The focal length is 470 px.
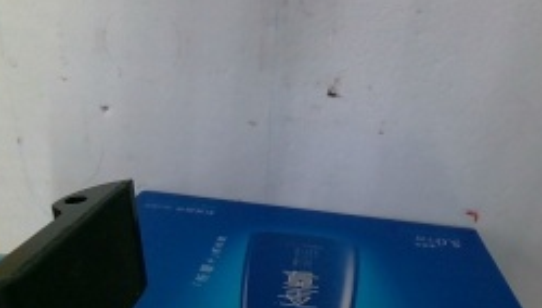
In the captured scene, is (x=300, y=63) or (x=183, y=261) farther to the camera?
(x=300, y=63)

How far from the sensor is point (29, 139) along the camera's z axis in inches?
13.83

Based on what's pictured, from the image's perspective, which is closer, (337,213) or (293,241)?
(293,241)

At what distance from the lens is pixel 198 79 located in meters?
0.323

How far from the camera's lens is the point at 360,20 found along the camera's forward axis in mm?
299

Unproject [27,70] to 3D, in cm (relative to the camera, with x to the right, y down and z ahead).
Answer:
(-16.1, -5.5, 33.7)

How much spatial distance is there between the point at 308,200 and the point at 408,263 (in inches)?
3.57

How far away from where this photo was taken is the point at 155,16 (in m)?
0.315

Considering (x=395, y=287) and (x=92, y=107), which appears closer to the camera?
(x=395, y=287)

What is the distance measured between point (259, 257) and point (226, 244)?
0.024m

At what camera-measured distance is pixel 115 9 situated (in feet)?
1.042

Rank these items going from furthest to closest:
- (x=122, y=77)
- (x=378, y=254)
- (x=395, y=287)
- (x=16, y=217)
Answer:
(x=16, y=217) → (x=122, y=77) → (x=378, y=254) → (x=395, y=287)

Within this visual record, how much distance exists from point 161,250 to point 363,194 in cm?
14.4

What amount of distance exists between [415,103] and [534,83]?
7.9cm

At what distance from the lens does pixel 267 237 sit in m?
0.294

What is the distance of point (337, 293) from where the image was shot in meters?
0.239

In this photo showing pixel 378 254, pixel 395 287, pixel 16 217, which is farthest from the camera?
pixel 16 217

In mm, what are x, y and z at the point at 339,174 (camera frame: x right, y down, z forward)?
(49, 15, 330)

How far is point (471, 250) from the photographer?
11.67 inches

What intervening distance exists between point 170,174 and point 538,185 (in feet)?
0.863

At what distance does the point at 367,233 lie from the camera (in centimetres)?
30.9

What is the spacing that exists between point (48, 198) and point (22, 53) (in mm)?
103

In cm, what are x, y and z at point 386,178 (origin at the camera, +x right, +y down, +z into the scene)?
(8.3, 1.8, 32.7)
